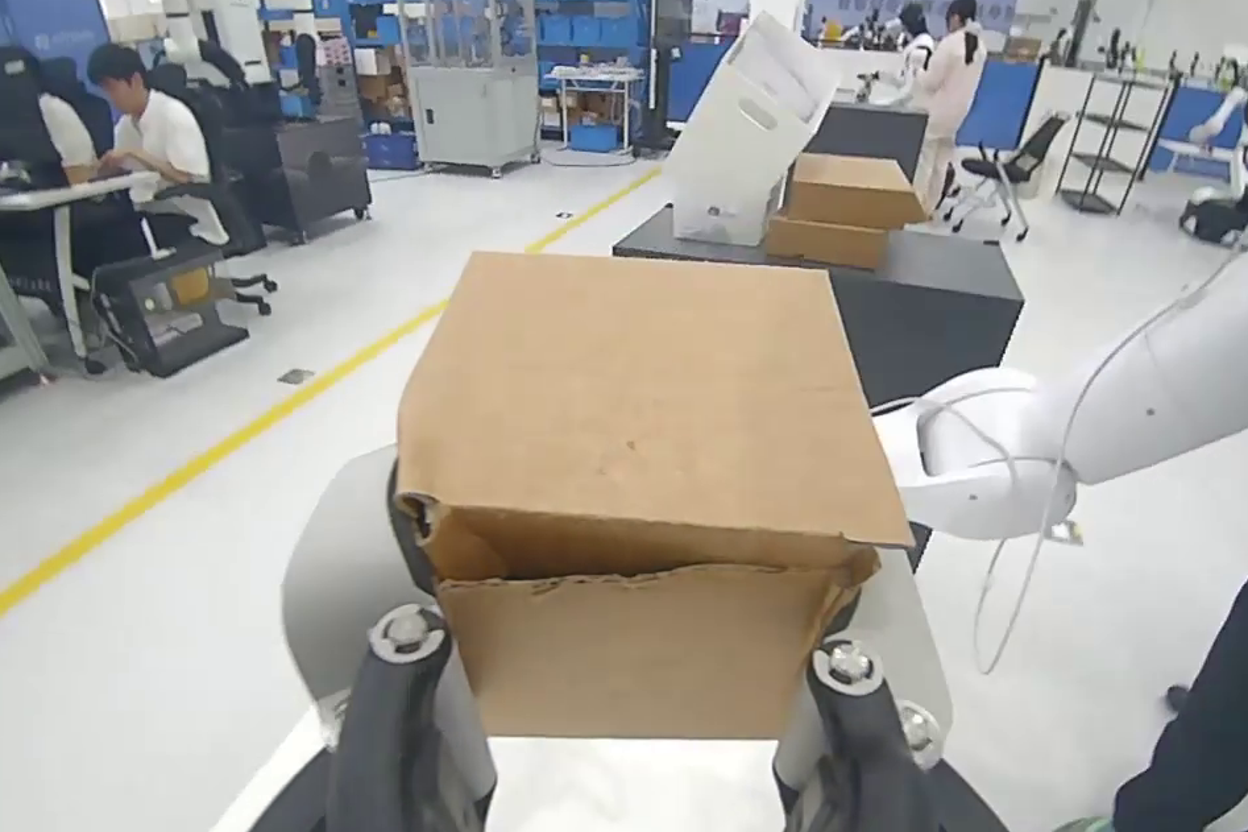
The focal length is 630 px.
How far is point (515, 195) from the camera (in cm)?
535.3
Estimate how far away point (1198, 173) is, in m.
5.449
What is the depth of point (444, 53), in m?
5.672
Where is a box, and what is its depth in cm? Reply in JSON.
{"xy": [647, 483], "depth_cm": 10.0}
